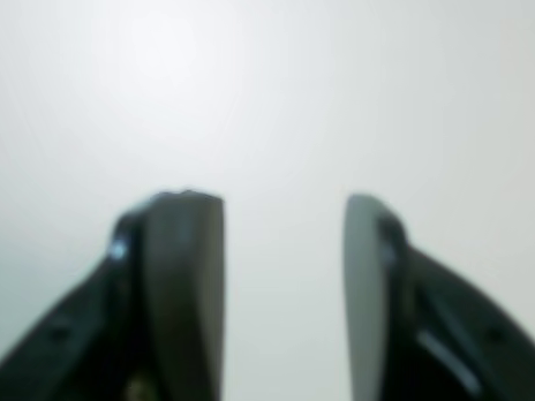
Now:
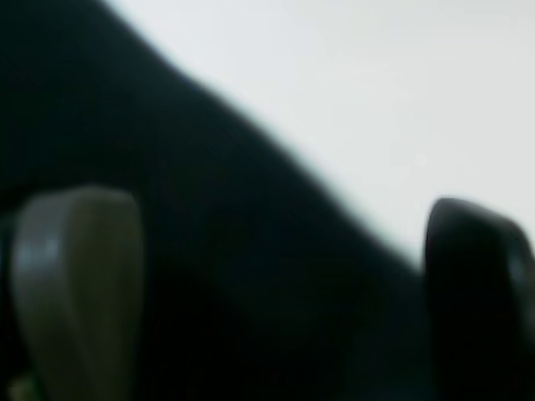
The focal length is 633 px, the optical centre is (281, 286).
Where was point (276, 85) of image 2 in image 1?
out of view
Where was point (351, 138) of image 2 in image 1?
out of view
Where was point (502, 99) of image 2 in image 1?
out of view
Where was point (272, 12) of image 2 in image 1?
out of view
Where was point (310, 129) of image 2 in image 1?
out of view
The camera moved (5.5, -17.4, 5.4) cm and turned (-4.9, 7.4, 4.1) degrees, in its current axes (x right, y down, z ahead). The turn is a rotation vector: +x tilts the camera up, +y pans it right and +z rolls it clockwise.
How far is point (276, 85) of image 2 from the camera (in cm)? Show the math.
Match in image 1: out of view, so can't triangulate
Depth by eye ≈ 16.6 cm
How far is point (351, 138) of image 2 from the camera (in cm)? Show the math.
Match in image 1: out of view, so can't triangulate
Depth by eye ≈ 16.4 cm
